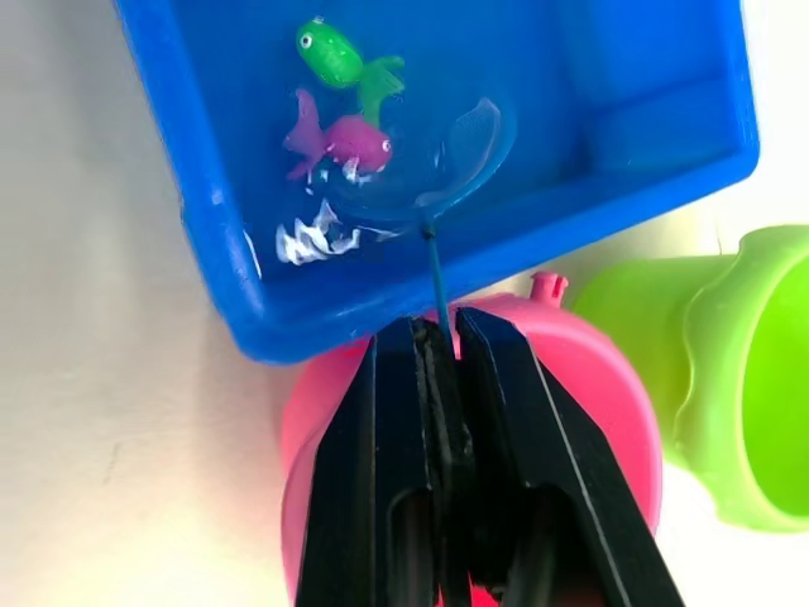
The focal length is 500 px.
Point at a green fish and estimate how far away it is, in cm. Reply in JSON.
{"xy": [338, 57], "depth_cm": 16.7}
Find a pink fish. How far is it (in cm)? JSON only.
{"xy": [338, 138], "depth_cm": 17.3}
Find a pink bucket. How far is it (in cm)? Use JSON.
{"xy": [596, 378], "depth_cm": 15.8}
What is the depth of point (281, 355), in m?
0.13
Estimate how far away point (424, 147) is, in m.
0.19
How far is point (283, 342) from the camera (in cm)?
13.3
